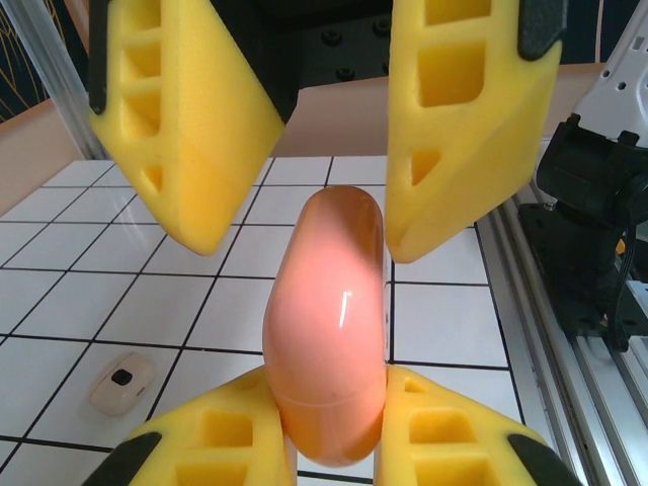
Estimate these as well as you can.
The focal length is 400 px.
In reality, the salmon-pink charging case near (325,313) is 2.1 cm wide.
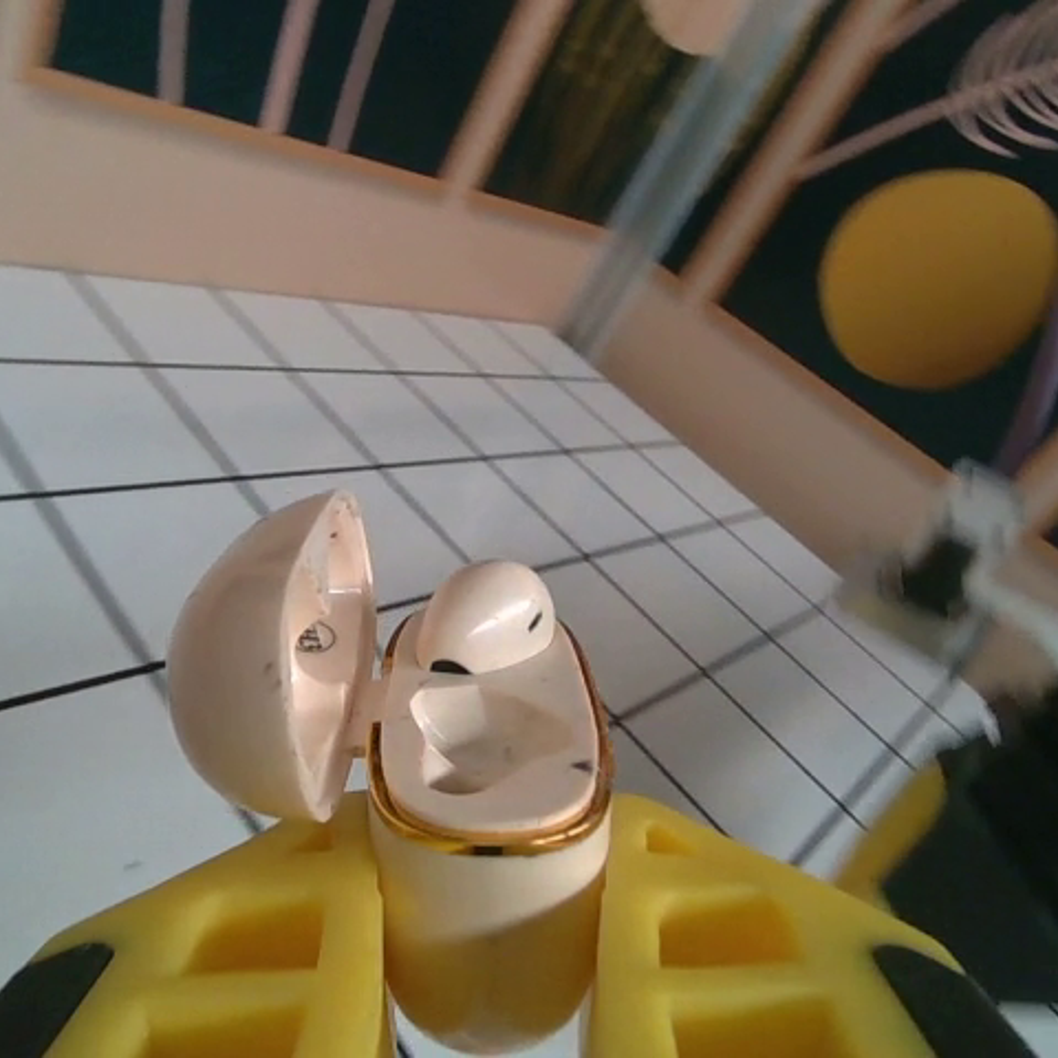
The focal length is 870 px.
In reality, the earbud near (490,618) is 1.5 cm wide.
